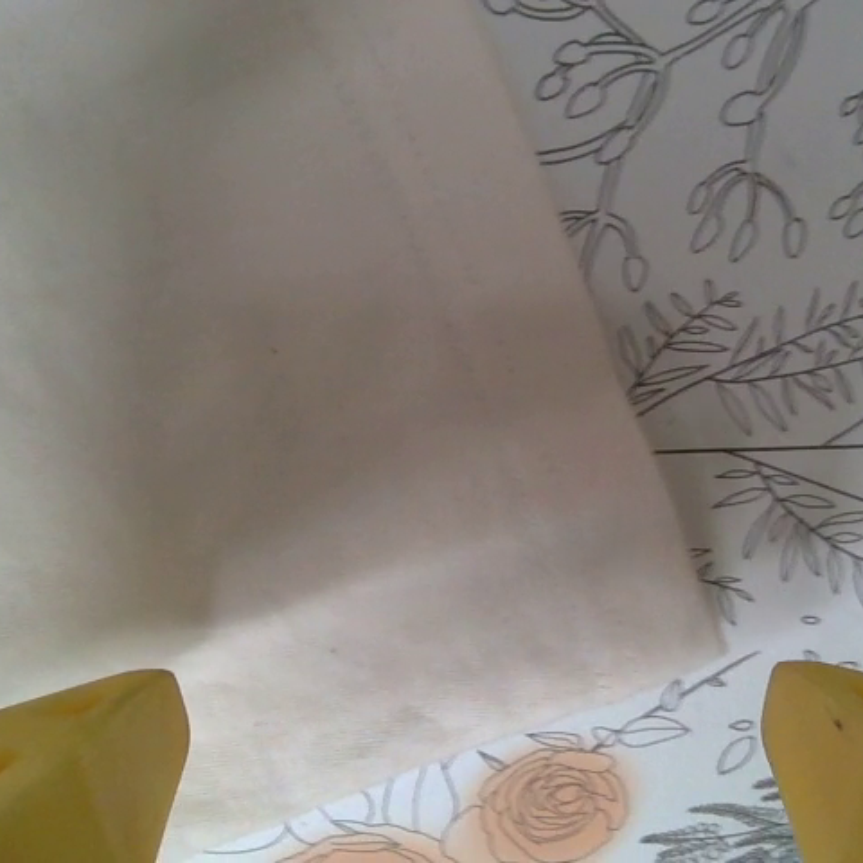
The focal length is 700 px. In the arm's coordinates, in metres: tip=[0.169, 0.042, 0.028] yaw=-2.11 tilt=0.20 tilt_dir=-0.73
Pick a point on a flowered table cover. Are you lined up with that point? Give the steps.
Flowered table cover: pixel (822, 360)
Going straight down, the gripper lands at: (469, 624)
Error right in the image ≈ 0.055 m
Error up in the image ≈ 0.041 m
Image right, in the arm's axes = (cos(yaw), sin(yaw)) = (cos(-2.11), sin(-2.11)) = (-0.513, -0.858)
Image up, in the arm's axes = (-sin(yaw), cos(yaw)) = (0.858, -0.513)
Move = error right × image right + error up × image up = 0.055 × (-0.513, -0.858) + 0.041 × (0.858, -0.513) = (0.007, -0.068) m
Goal = tip + move = (0.169, 0.042) + (0.007, -0.068) = (0.176, -0.026) m
Length of the move = √(0.007² + (-0.068)²) = 0.068 m
Lined up (within 0.02 m)? 0.068 ≥ 0.02, so no
